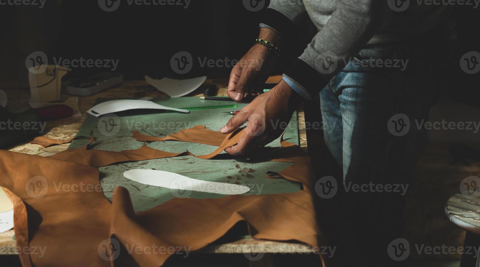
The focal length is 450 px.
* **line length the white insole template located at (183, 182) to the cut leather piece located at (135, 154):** 7 in
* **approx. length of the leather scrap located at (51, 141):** 6 in
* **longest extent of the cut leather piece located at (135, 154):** 16 in
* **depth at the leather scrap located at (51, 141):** 44 in
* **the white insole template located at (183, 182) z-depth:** 35 in
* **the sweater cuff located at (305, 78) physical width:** 3 in
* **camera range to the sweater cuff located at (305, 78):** 36 in
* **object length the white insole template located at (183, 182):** 10 in
